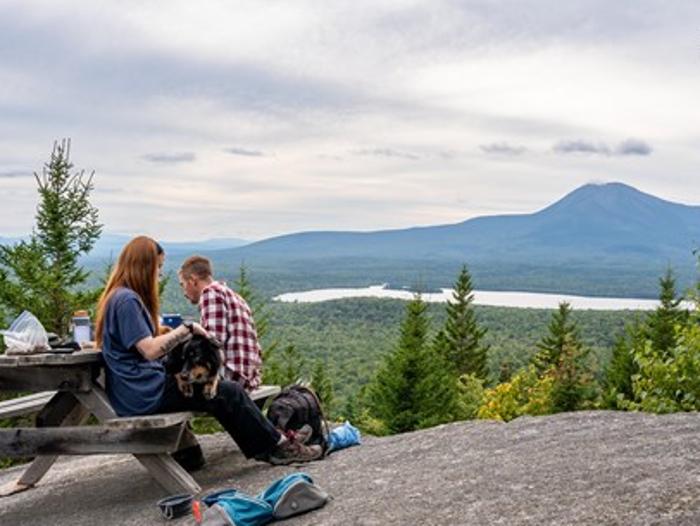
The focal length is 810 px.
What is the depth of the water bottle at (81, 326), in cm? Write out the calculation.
Edge pixels: (80, 310), (82, 347)
True span ≈ 30.6 cm
Span in the image = sqrt((82 - 80)^2 + (347 - 310)^2) = 37 px
Depth = focal length * true span / span in the image = 810 * 30.6 / 37 = 669.9 cm
